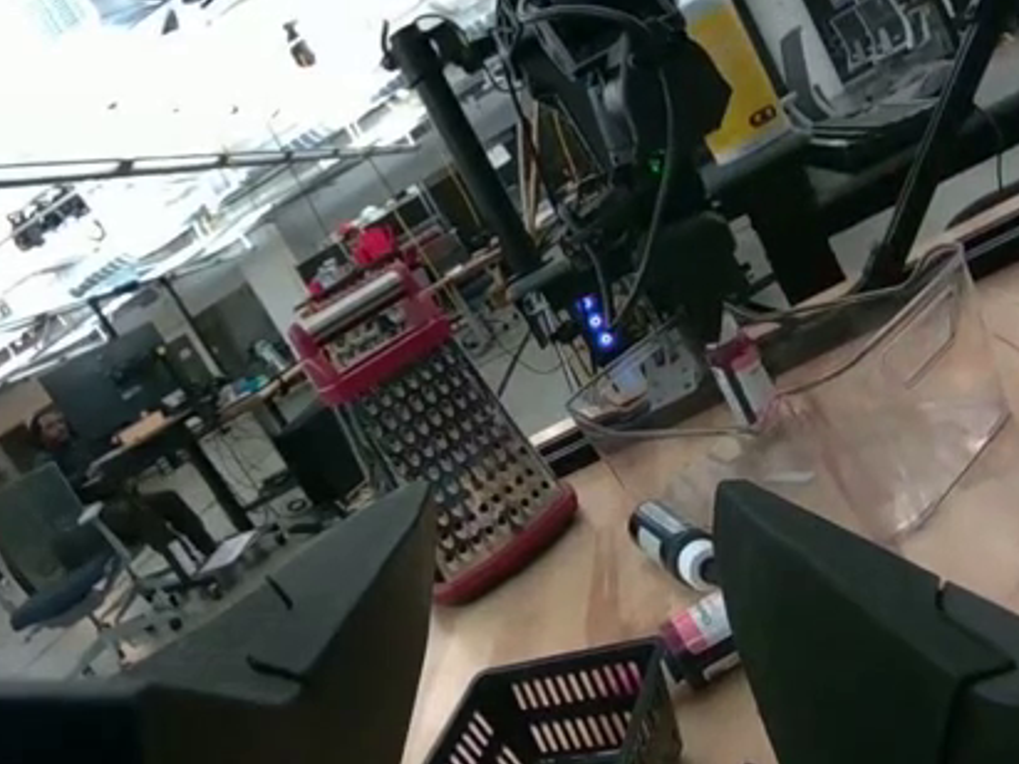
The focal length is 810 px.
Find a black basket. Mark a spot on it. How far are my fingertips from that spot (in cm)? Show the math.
Where the fingertips would meet: at (579, 509), depth ~ 11.0 cm
Black basket: at (561, 735), depth ~ 40.0 cm
Ahead = object depth - fingertip depth = 40.0 - 11.0 = 29.0 cm
Right of the fingertips ~ 1.8 cm
Down from the fingertips ~ 16.4 cm
Total distance = sqrt(ahead**2 + right**2 + down**2) = sqrt(29.0**2 + 1.8**2 + 16.4**2) = 33.4 cm
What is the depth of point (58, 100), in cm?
440.1
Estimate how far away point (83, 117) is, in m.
4.457
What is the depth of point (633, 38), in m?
0.475
